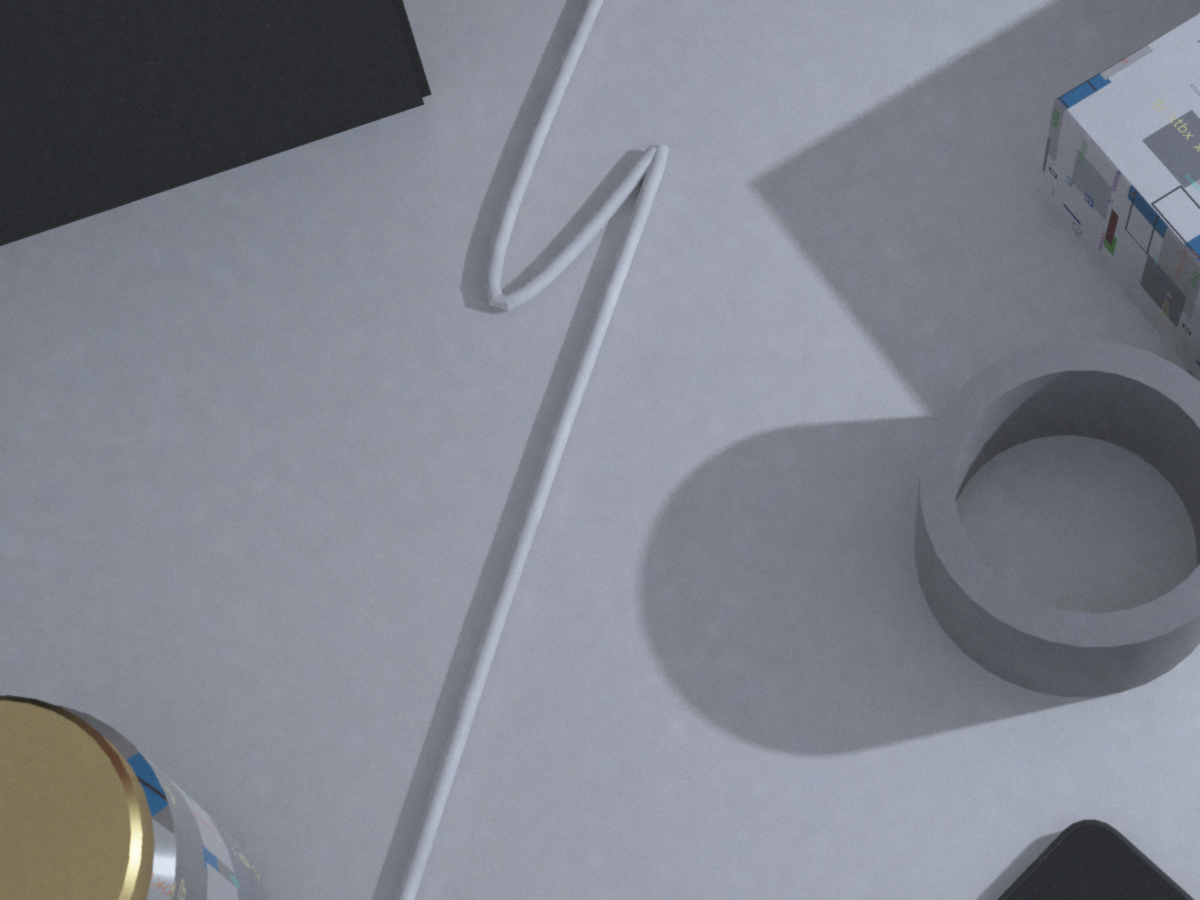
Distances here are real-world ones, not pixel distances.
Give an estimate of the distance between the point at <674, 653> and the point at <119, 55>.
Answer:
256 millimeters
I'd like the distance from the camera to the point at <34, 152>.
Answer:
714 millimeters
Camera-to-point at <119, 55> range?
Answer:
685 millimeters
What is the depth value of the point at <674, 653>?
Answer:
672 millimeters
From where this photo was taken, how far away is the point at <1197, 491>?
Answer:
657 millimeters
